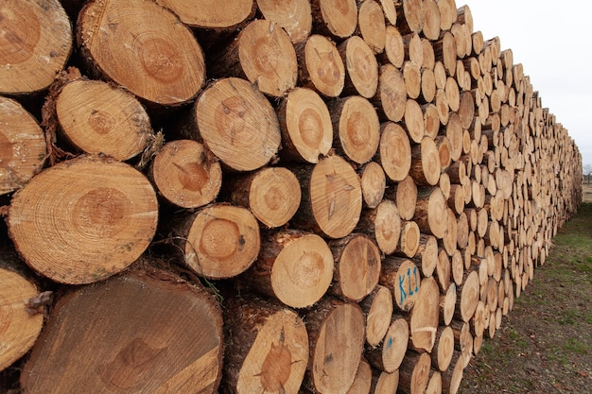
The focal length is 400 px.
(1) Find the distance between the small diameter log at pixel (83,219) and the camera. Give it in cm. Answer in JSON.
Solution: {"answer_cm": 81.5}
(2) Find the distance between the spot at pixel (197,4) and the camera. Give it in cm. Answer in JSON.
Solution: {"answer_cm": 105.6}
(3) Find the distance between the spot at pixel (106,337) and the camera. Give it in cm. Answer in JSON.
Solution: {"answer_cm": 85.2}
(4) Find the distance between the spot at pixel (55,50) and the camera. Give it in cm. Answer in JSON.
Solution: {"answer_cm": 83.0}
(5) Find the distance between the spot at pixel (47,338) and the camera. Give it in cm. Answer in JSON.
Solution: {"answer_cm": 79.9}
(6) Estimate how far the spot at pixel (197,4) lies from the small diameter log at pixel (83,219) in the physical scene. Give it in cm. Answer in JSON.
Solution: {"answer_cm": 62.4}
